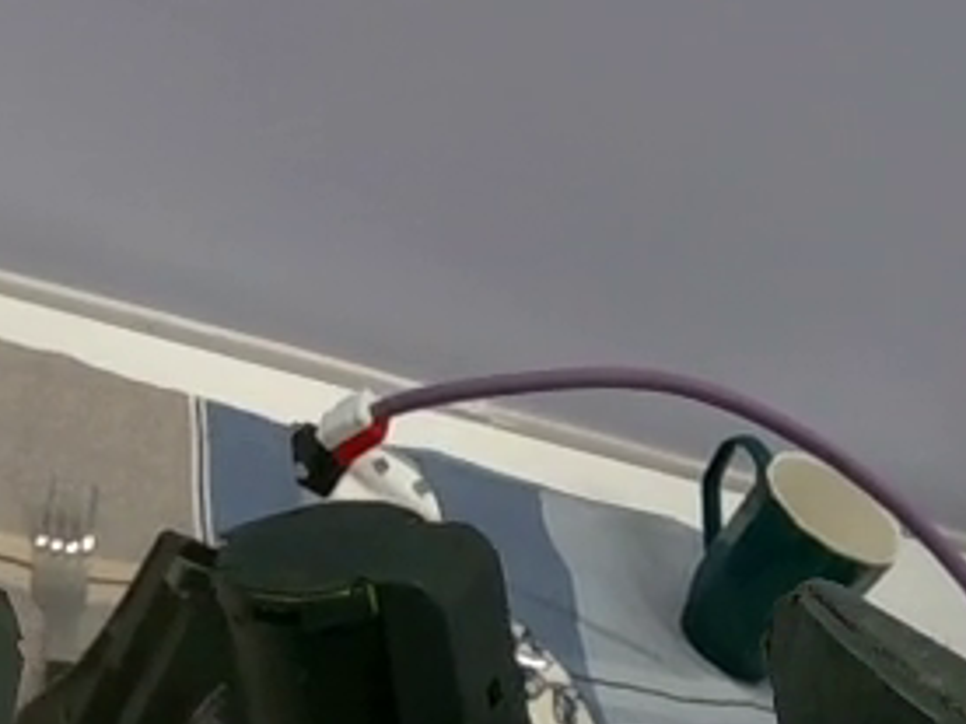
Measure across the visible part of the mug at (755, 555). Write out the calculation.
Physical size ≈ 12.0 cm
Edge pixels: (683, 628), (839, 473)
Apparent size = √((839 − 683)² + (628 − 473)²) = 220 px
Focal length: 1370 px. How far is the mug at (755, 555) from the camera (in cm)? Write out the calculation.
Depth = focal length × physical size ÷ apparent size = 1370 × 12.0 ÷ 220 = 74.7 cm
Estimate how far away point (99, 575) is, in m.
0.60
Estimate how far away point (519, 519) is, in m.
0.77
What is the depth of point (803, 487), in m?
0.73
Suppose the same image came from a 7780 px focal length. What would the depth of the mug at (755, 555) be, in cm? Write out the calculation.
Depth = focal length × physical size ÷ apparent size = 7780 × 12.0 ÷ 220 = 424.4 cm
